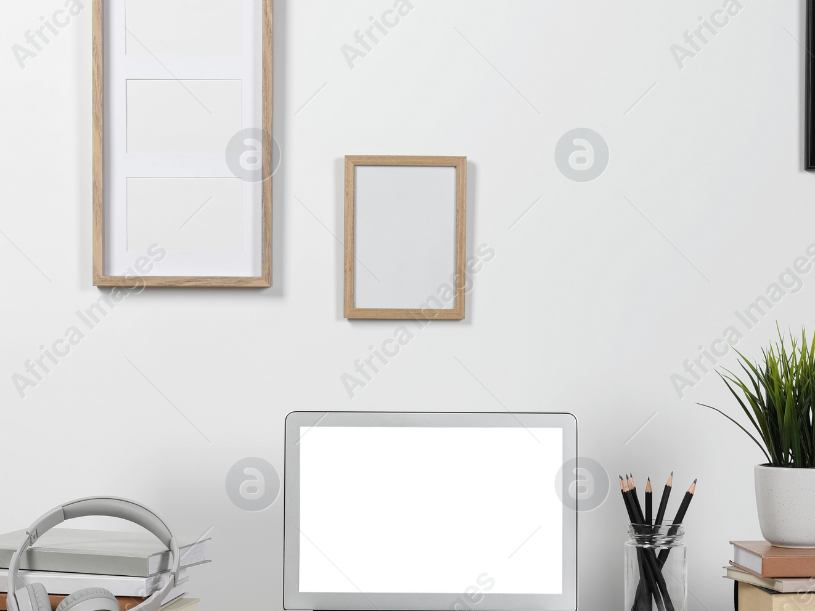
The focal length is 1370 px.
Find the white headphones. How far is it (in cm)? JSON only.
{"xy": [83, 605], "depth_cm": 134.9}
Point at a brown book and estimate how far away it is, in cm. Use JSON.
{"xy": [2, 602], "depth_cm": 139.1}
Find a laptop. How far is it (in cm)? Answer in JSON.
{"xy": [430, 533], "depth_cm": 147.9}
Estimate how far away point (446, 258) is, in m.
1.63
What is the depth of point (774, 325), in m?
1.64
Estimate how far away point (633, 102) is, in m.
1.64
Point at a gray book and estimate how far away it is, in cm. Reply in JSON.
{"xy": [83, 553], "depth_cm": 140.1}
